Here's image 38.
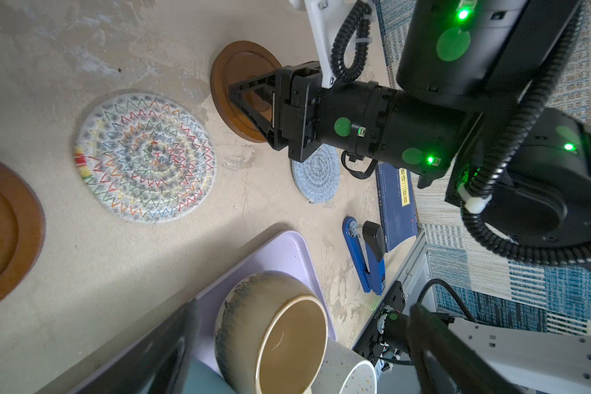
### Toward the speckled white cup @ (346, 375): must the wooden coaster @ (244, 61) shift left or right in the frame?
right

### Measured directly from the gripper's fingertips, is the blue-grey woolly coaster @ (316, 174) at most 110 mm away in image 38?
No

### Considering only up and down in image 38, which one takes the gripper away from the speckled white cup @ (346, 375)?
up

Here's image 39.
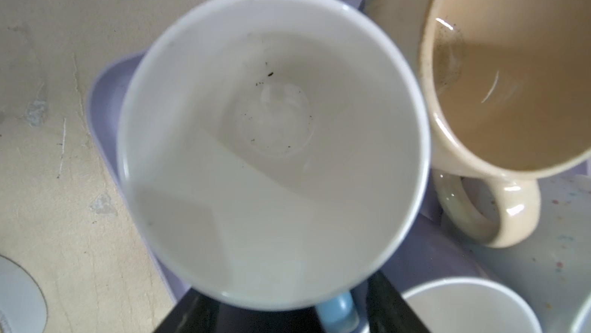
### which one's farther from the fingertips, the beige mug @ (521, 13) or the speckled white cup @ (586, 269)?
beige mug

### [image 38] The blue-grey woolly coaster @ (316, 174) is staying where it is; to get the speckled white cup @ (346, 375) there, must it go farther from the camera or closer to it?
farther

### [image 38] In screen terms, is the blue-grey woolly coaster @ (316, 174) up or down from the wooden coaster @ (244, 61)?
down

